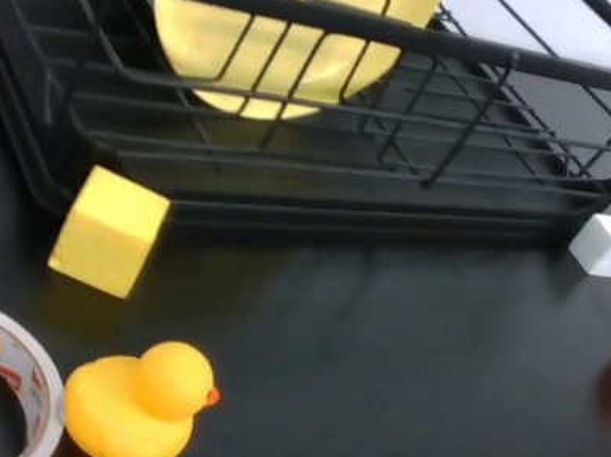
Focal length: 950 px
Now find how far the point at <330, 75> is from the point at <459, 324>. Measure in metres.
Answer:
About 0.17 metres.
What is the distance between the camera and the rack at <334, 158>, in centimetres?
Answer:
The rack at <334, 158> sits about 57 centimetres away.
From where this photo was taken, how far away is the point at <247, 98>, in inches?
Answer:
About 22 inches from the camera.
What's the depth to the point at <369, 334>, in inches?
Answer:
The point at <369, 334> sits about 19 inches away.
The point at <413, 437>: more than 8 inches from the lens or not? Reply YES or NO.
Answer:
YES
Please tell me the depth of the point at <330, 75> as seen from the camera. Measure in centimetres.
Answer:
It's roughly 59 centimetres from the lens.
